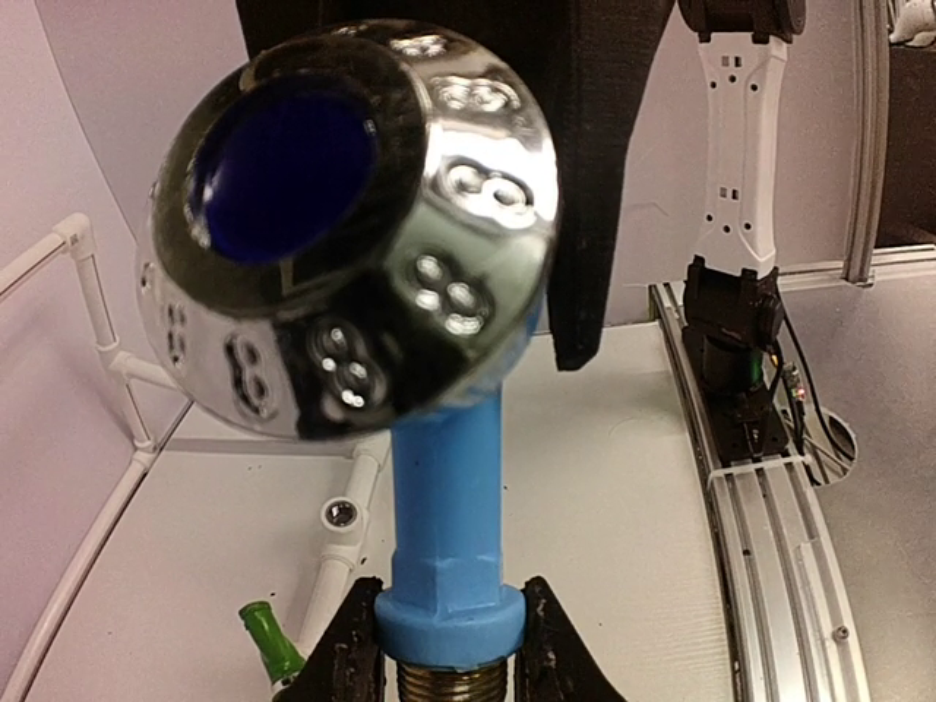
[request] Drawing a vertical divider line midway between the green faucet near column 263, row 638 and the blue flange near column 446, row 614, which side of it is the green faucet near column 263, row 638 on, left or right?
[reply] left
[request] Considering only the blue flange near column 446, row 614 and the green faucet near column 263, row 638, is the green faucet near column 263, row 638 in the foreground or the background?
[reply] the background
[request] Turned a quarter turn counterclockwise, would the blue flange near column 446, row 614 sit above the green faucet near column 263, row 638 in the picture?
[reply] yes
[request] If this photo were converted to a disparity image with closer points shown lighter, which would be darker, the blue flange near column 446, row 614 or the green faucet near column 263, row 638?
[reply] the green faucet
